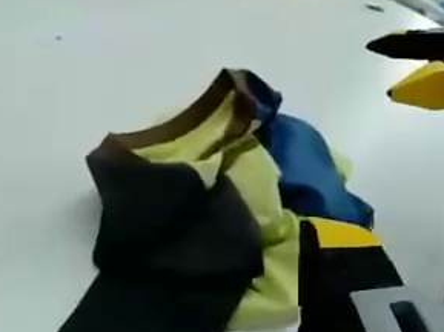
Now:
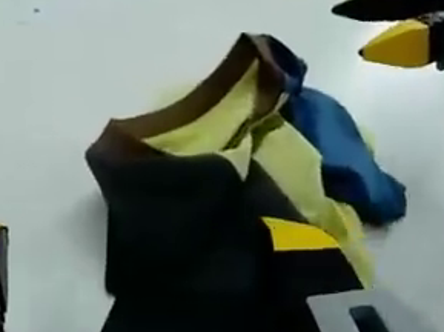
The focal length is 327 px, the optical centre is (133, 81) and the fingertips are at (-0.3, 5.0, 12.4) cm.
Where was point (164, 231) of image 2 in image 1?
[139, 218]
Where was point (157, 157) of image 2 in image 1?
[142, 164]
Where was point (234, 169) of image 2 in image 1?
[199, 177]
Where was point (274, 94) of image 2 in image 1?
[246, 120]
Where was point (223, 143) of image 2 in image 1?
[196, 156]
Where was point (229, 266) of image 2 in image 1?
[190, 253]
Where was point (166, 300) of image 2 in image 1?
[138, 275]
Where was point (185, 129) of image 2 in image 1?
[169, 144]
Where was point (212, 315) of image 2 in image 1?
[174, 291]
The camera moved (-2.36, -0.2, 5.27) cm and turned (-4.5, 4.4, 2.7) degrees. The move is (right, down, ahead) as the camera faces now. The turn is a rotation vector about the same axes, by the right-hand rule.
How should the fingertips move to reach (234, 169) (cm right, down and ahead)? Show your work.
In image 1: (199, 177)
Lens distortion: small
Corrected for the turn = (199, 177) rotated by (4.5, -4.4, -2.7) degrees = (176, 146)
Shift in x = 176 − 234 = -58 px
Pixels from centre = 176 − 133 = 43 px
Depth = (focal length × move right − pixels from centre × move ahead) / shift = (327 × (-2.36) − 43 × 5.27) / (-58) = (-771.72 − 226.61) / (-58) = -998.33 / (-58) = 17.2 cm
Right of the camera ≈ 5.6 cm
Down from the camera ≈ 4.9 cm
From the fingertips = (right, down, depth) − fingertips = (5.6, 4.9, 17.2) − (-0.3, 5.0, 12.4) = (5.9, -0.1, 4.8) cm
Between the fingers? no
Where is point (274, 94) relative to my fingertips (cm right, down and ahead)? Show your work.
In image 1: (246, 120)
Lens distortion: large, but it has little effect on this depth
Corrected for the turn = (246, 120) rotated by (4.5, -4.4, -2.7) degrees = (219, 89)
Shift in x = 219 − 274 = -55 px
Pixels from centre = 219 − 133 = 86 px
Depth = (focal length × move right − pixels from centre × move ahead) / shift = (327 × (-2.36) − 86 × 5.27) / (-55) = (-771.72 − 453.22) / (-55) = -1224.94 / (-55) = 22.3 cm
Right of the camera ≈ 10.3 cm
Down from the camera ≈ 0.9 cm
From the fingertips = (right, down, depth) − fingertips = (10.3, 0.9, 22.3) − (-0.3, 5.0, 12.4) = (10.6, -4.1, 9.9) cm
Between the fingers? no
